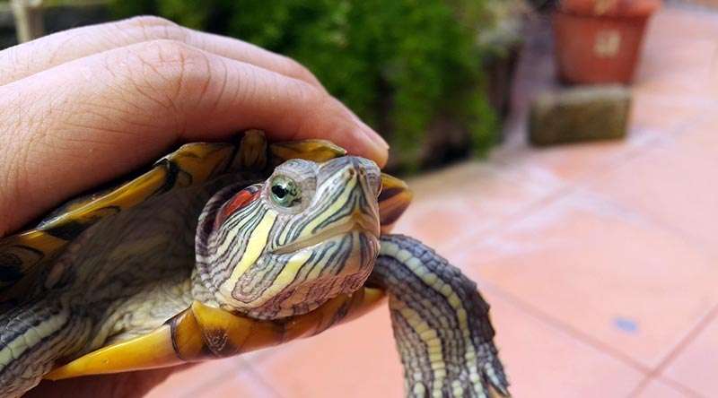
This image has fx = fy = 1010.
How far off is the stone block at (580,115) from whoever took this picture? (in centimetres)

It's 206 cm away.

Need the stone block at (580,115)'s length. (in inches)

My estimate is 8 in.

